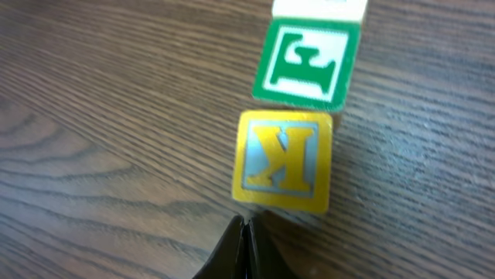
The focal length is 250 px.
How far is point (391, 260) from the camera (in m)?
0.09
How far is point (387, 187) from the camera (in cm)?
9.4
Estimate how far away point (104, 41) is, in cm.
15.5
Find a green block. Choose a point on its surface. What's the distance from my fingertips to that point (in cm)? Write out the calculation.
Where the fingertips would meet: pixel (244, 231), depth ≈ 9.5 cm
Green block: pixel (308, 56), depth ≈ 8.1 cm
Ahead = object depth - fingertip depth = 8.1 - 9.5 = -1.4 cm
Right of the fingertips ≈ 2.0 cm
Down from the fingertips ≈ -6.1 cm
Total distance = √(ahead² + right² + down²) = √((-1.4)² + 2.0² + (-6.1)²) = 6.6 cm
